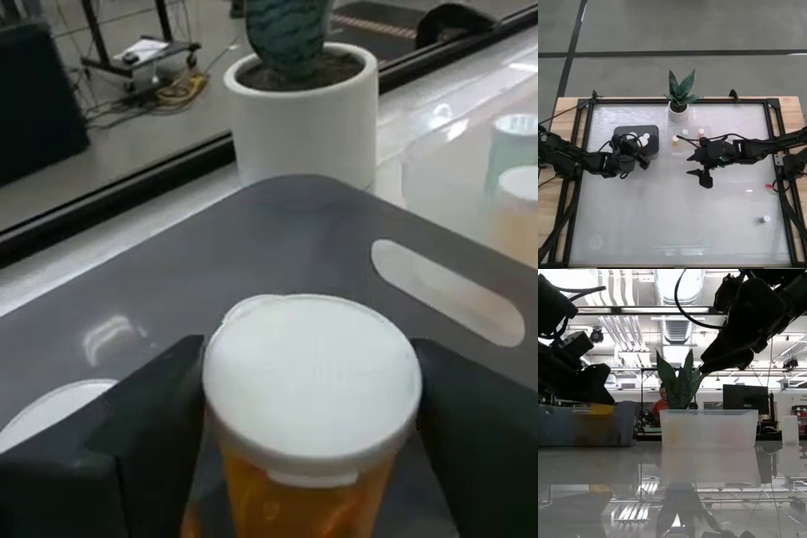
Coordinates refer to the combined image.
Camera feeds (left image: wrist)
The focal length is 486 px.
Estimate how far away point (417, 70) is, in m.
0.446
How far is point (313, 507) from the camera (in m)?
0.092
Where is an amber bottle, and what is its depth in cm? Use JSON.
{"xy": [299, 479], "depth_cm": 8.7}
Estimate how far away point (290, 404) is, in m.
0.092
